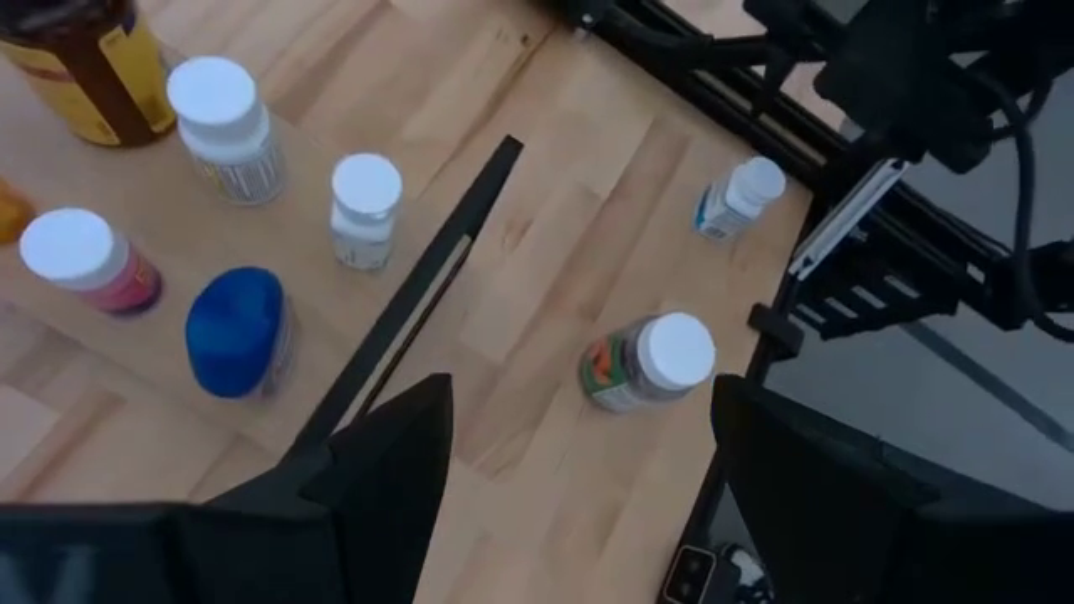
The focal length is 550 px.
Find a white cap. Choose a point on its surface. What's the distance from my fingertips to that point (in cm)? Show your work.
Where the fingertips would meet: at (591, 402), depth ≈ 11.0 cm
White cap: at (677, 349), depth ≈ 36.1 cm
Ahead = object depth − fingertip depth = 36.1 − 11.0 = 25.1 cm
Right of the fingertips ≈ 8.0 cm
Down from the fingertips ≈ 0.9 cm
Straight-line distance = √(ahead² + right² + down²) = √(25.1² + 8.0² + 0.9²) = 26.4 cm
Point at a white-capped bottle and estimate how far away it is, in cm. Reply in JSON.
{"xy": [225, 119], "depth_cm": 28.9}
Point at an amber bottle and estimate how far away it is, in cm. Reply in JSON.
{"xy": [79, 47], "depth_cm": 27.9}
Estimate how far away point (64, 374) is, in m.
0.353
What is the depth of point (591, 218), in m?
0.504
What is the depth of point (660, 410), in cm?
47.3
